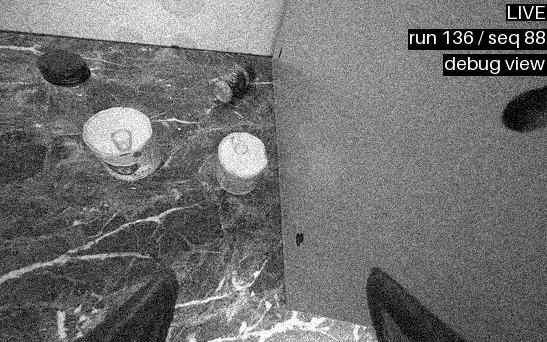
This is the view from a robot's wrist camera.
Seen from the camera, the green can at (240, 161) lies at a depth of 11.1 inches.
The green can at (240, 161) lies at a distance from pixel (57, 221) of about 9.4 inches.
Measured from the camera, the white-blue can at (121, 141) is 9.6 inches away.
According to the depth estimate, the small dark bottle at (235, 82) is 15.5 inches from the camera.
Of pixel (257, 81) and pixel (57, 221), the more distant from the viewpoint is pixel (257, 81).
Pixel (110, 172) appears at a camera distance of 10.8 inches.
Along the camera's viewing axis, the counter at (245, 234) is 11.6 inches out.
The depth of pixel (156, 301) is 3.1 inches.
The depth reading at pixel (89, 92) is 9.6 inches.
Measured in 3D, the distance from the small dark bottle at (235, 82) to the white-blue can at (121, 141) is 9.2 inches.
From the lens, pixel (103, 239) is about 9.6 inches away.
